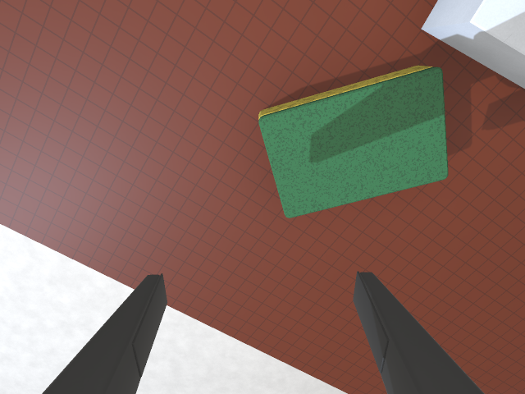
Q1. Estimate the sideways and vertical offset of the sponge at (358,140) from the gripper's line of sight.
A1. 60 mm right, 44 mm up

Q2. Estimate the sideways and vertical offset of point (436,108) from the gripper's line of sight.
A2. 105 mm right, 63 mm up

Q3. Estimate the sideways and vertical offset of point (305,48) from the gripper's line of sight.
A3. 29 mm right, 94 mm up

